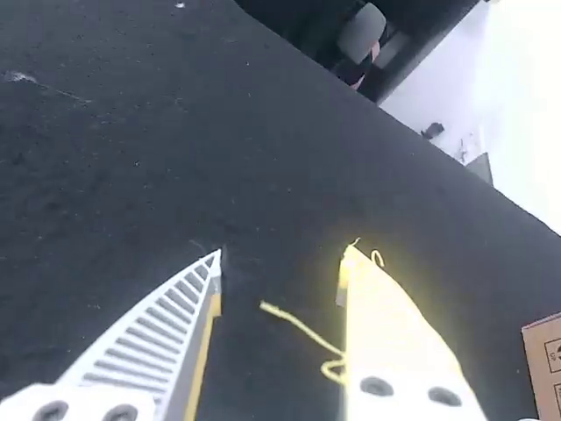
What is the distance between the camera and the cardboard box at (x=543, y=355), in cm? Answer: 30.6 centimetres
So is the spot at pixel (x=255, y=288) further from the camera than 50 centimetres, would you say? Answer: no
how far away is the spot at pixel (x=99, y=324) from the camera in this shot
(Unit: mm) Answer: 187 millimetres
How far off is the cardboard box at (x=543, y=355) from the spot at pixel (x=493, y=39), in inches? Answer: 53.7 inches
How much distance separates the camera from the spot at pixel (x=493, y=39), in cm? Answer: 135.3 centimetres
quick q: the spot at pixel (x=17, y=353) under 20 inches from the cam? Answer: yes
